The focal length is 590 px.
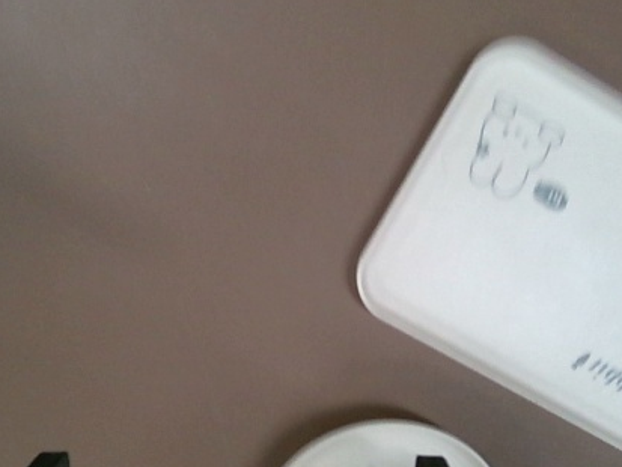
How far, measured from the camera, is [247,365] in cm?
44.2

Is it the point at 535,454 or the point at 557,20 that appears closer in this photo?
the point at 557,20

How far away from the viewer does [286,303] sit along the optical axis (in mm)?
440

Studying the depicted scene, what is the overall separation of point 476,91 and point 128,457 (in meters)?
0.38

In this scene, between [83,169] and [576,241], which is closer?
[83,169]

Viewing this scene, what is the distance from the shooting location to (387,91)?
0.43 meters

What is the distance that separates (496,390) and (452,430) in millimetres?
46

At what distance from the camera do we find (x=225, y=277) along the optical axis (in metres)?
0.43

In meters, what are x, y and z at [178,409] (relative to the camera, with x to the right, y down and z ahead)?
(-0.103, 0.137, 0.442)

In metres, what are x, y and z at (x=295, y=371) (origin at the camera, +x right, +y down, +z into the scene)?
(-0.012, 0.107, 0.446)

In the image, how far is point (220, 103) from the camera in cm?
42.4

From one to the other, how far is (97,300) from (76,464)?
0.13 meters

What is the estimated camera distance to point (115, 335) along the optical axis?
1.421 ft

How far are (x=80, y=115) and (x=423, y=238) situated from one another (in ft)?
0.87

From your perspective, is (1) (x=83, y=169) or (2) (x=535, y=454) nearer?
(1) (x=83, y=169)

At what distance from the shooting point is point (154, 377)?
17.24 inches

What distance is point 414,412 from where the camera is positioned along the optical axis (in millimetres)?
455

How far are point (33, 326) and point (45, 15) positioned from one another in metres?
0.23

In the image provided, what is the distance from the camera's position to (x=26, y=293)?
1.395 ft

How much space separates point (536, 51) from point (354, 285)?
21.3cm

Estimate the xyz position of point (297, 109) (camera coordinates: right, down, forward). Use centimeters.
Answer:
(-1.1, -8.9, 42.8)
